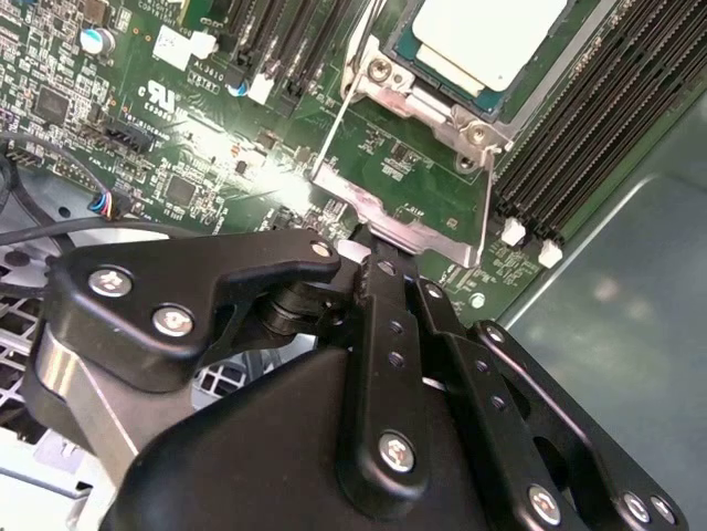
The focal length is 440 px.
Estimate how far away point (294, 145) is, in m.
0.182
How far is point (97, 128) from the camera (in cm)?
18.0
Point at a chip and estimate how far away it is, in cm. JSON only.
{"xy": [52, 105], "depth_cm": 17.6}
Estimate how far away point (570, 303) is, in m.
0.186
